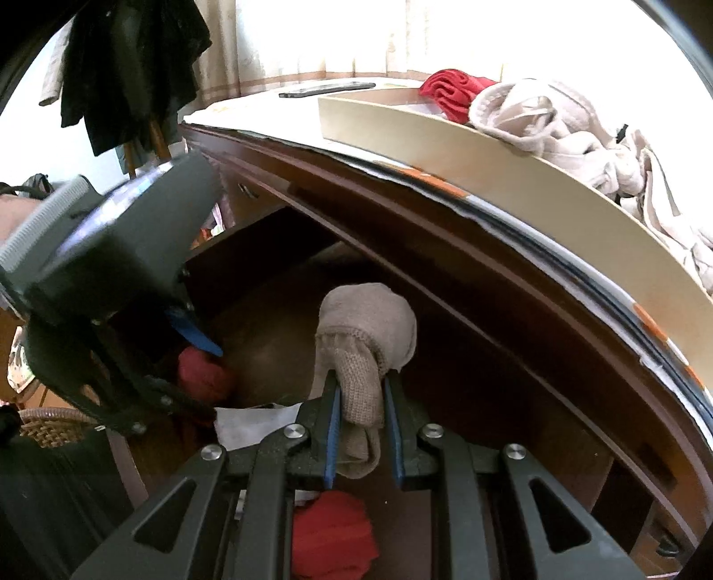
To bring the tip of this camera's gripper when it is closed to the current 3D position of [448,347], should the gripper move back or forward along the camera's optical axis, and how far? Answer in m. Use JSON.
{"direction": "forward", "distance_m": 0.090}

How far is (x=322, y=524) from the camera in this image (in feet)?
0.41

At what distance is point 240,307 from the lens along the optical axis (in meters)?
0.24

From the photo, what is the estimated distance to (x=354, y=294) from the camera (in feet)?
0.44

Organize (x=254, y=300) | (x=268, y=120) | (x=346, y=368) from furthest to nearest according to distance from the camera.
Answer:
(x=254, y=300), (x=268, y=120), (x=346, y=368)

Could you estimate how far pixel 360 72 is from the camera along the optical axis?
0.59 m

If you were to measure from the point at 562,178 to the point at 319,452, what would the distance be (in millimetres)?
116

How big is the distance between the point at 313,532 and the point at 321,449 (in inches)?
3.96

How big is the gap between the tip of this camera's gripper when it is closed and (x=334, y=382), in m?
0.02

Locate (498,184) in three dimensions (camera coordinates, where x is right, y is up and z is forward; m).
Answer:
(0.051, 0.045, 0.085)

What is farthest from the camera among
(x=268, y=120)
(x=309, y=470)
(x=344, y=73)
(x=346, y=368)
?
(x=344, y=73)

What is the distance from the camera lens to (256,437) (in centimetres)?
15.0

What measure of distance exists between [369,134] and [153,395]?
153 millimetres

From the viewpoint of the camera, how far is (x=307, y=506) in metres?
0.13

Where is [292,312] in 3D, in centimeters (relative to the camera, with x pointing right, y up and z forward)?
(-6.0, -0.5, 24.2)

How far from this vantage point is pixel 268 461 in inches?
2.53

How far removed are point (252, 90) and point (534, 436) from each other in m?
1.44

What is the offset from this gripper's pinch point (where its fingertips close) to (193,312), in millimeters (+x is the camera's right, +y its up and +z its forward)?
(-108, 33, 24)

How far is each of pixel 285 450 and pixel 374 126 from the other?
0.13m

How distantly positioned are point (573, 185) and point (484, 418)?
0.17m

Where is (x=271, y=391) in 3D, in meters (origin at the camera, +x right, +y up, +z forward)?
(-0.067, -0.064, 0.194)

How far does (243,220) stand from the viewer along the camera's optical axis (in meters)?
0.21

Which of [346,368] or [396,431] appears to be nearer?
[396,431]

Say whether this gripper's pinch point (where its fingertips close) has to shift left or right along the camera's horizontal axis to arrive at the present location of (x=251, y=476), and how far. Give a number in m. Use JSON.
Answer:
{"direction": "left", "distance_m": 0.029}

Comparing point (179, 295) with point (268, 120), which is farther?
point (268, 120)

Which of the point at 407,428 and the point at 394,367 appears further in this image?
the point at 394,367

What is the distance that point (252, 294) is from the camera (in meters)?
0.25
